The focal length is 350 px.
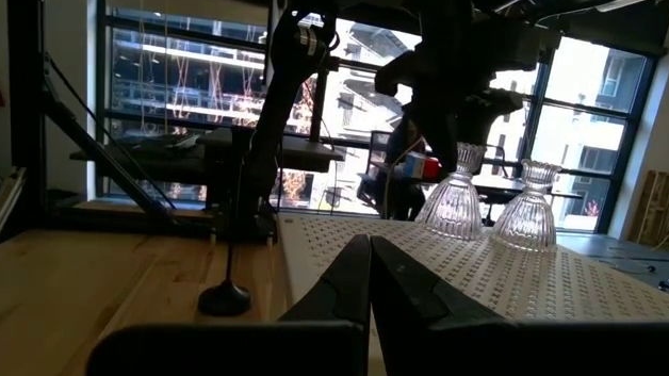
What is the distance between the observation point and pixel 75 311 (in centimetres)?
40.6

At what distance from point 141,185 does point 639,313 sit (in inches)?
28.62

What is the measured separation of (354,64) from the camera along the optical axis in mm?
3543

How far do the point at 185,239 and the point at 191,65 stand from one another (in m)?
3.28

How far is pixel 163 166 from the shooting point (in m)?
1.03

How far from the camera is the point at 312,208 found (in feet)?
11.88

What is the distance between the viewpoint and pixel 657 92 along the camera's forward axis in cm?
410.0

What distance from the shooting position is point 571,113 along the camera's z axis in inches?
165.20

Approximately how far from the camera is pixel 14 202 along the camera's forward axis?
0.56 metres

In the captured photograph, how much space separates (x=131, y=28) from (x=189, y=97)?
2.635ft

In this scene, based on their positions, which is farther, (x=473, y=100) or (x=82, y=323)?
(x=82, y=323)

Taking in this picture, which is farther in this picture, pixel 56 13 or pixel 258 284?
pixel 56 13

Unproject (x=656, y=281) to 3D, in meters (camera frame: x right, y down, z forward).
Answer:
(3.071, 0.896, 3.171)

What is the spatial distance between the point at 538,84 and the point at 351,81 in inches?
91.27

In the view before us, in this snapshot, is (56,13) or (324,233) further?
(56,13)

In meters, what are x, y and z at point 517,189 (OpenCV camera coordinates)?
(1.443, 0.009, 2.666)

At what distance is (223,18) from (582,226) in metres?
5.13

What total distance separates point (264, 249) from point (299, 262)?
0.43 meters

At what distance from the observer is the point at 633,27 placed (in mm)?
3937

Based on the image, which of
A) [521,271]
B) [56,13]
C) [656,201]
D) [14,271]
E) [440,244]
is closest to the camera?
[521,271]

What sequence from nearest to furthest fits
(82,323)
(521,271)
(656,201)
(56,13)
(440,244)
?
(521,271)
(440,244)
(82,323)
(56,13)
(656,201)

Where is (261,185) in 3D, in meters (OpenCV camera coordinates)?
(-0.141, -0.004, 0.666)

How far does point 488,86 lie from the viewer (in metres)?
0.34
